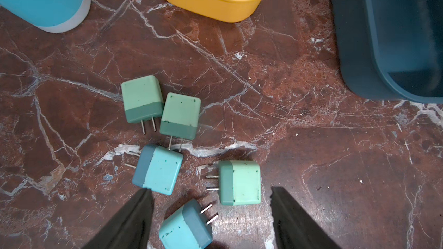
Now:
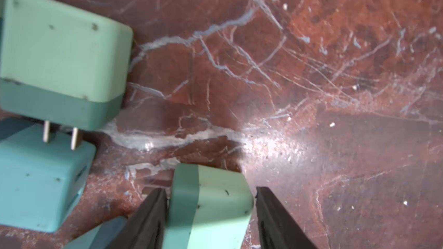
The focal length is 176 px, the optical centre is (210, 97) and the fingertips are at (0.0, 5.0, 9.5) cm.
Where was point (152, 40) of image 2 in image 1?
[207, 105]
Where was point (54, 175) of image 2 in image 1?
[175, 160]
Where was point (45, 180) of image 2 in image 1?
[171, 163]
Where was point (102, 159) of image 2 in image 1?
[185, 164]
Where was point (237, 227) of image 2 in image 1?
[255, 182]
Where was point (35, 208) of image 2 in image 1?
[165, 178]
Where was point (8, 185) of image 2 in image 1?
[157, 166]
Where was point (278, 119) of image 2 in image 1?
[268, 134]
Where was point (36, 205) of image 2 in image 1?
[166, 177]
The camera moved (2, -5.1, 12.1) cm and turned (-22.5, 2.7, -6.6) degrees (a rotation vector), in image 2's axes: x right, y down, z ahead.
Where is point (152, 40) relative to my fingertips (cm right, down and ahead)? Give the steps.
Match in image 1: (207, 105)
Lens distortion: small
Without the rotation = (207, 105) rotated by (22.5, -2.7, 6.6) degrees = (201, 32)
Shift in x = 201 - 152 = 49 px
Pixels from centre = 201 - 210 = -9 px
Depth = (focal length * move right - pixels from centre * move ahead) / shift = (176 * 2 - (-9) * 12.1) / 49 = (352 - (-108.9)) / 49 = 460.9 / 49 = 9.4 cm
Right of the camera = (x - centre x) * depth / focal length = (152 - 210) * 9.4 / 176 = -3.1 cm
Down from the camera = (y - centre y) * depth / focal length = (40 - 97) * 9.4 / 176 = -3.0 cm
Offset = (right, down, depth) - fingertips = (-3.1, -3.0, 9.4) - (0.0, 5.0, 9.5) = (-3.1, -8.0, -0.1) cm
Between the fingers? no
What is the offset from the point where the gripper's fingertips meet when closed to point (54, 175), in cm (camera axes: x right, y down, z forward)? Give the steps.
Match in image 1: (175, 160)
Lens distortion: small
Without the rotation = (175, 160) rotated by (22.5, -2.7, 6.6) degrees = (166, 84)
Shift in x = 166 - 54 = 112 px
Pixels from centre = 166 - 210 = -44 px
Depth = (focal length * move right - pixels from centre * move ahead) / shift = (176 * 2 - (-44) * 12.1) / 112 = (352 - (-532.4)) / 112 = 884.4 / 112 = 7.9 cm
Right of the camera ~ -7.1 cm
Down from the camera ~ 3.3 cm
Offset = (right, down, depth) - fingertips = (-7.1, 3.3, 7.9) - (0.0, 5.0, 9.5) = (-7.1, -1.7, -1.6) cm
Between the fingers? no
